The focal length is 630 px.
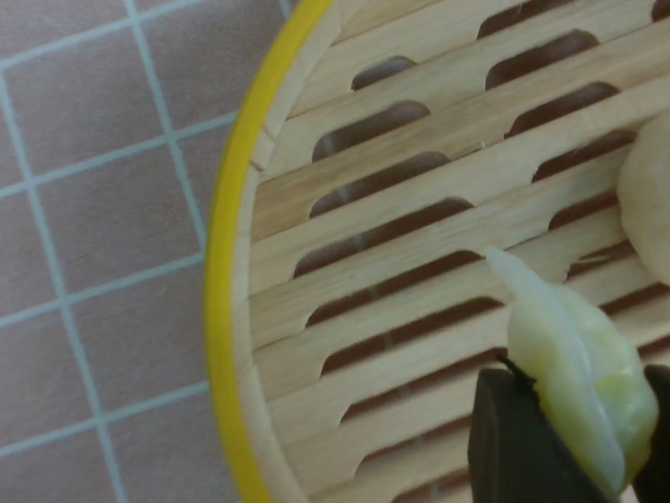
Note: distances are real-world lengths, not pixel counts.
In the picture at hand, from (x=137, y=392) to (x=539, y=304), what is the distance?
14.0cm

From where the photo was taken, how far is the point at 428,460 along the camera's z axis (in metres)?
0.182

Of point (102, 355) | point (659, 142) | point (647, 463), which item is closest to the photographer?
point (647, 463)

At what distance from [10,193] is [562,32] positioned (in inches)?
7.17

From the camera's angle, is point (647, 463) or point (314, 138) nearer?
point (647, 463)

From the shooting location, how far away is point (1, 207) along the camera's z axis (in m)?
0.210

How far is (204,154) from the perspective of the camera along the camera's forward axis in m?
0.207

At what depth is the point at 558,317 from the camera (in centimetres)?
11.5

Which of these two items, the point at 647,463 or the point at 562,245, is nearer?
the point at 647,463

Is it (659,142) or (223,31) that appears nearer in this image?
(659,142)

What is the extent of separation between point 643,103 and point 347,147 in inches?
3.41

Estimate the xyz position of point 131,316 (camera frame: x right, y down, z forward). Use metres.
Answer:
(-0.067, 0.021, 0.207)

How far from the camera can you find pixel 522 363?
0.374 feet

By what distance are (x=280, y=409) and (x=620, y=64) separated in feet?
0.463

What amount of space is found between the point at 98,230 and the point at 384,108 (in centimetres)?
10.2

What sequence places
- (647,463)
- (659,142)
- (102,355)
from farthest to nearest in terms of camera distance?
(102,355), (659,142), (647,463)

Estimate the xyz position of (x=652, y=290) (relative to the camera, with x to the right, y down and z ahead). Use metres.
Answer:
(0.091, 0.011, 0.183)

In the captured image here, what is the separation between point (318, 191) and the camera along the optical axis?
0.187 meters

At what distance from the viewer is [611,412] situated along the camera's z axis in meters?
0.102

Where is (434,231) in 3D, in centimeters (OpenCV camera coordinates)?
(2.9, -0.6, 18.4)

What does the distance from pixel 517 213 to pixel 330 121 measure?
0.061 meters

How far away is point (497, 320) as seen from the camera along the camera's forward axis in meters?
0.182

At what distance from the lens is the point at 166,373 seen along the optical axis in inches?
8.11
